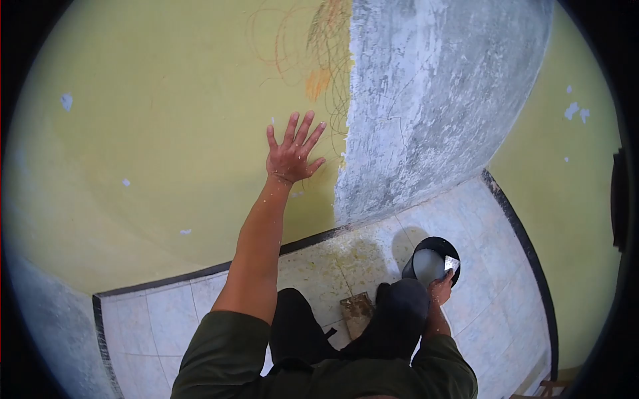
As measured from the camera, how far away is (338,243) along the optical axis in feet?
3.23

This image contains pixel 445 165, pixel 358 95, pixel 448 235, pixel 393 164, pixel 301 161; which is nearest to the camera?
pixel 358 95

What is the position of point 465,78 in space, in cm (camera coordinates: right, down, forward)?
(43.7, -35.5, 39.3)

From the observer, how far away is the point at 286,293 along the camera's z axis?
659 mm

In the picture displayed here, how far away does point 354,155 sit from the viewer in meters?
0.55

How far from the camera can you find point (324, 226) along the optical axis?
87.2 centimetres

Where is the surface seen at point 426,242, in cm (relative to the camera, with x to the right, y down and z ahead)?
(45.2, 17.1, 73.4)

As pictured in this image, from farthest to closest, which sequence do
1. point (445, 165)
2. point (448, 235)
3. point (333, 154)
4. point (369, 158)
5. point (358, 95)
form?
1. point (448, 235)
2. point (445, 165)
3. point (369, 158)
4. point (333, 154)
5. point (358, 95)

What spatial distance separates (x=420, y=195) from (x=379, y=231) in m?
0.30

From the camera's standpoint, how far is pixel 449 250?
2.334 feet

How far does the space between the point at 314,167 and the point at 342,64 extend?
252 millimetres

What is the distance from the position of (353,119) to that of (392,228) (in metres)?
0.73

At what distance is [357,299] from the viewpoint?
0.81 meters

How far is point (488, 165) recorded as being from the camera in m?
1.04

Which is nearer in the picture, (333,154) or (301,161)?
(301,161)

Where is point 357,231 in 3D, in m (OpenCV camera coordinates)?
(0.215, 0.157, 1.011)

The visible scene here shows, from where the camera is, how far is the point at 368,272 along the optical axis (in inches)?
35.43

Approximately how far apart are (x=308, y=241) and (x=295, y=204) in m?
0.36

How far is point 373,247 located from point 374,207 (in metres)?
0.22

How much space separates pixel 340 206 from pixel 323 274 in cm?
35.6

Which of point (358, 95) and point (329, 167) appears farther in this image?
point (329, 167)

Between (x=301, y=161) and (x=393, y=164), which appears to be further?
(x=393, y=164)

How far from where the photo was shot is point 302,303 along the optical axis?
2.170ft
